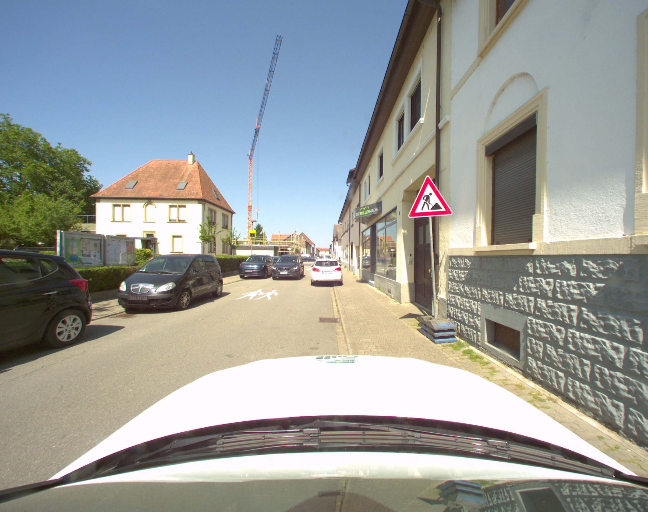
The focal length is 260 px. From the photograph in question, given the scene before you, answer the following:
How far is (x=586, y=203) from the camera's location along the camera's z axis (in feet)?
7.76

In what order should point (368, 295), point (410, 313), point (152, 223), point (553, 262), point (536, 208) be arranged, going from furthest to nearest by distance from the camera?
1. point (152, 223)
2. point (368, 295)
3. point (410, 313)
4. point (536, 208)
5. point (553, 262)

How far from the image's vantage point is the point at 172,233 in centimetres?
3049

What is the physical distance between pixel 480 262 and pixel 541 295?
119 cm

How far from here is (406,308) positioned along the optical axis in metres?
7.37

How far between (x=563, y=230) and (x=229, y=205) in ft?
135

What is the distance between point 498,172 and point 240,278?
16426 millimetres

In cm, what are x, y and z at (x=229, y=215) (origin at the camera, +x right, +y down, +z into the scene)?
(-1380, -592, 3911)

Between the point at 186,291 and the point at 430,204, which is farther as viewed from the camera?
the point at 186,291

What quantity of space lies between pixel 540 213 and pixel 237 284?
1377 cm

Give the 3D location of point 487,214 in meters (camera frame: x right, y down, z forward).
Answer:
(2.59, -0.65, 4.02)

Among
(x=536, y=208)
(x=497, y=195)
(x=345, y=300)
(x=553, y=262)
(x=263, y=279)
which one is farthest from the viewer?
(x=263, y=279)

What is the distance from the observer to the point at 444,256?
207 inches

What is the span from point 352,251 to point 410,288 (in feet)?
56.9

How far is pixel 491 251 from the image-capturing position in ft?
12.0

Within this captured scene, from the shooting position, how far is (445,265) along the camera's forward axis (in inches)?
207

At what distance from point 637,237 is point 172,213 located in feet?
116

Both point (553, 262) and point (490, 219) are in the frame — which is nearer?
point (553, 262)

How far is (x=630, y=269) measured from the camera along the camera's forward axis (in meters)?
1.97

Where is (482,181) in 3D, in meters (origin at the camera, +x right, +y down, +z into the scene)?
(2.52, -1.17, 4.05)

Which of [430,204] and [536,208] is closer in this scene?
[536,208]

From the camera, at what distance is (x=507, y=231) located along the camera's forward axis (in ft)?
11.9

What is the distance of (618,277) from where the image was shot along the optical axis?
81.1 inches
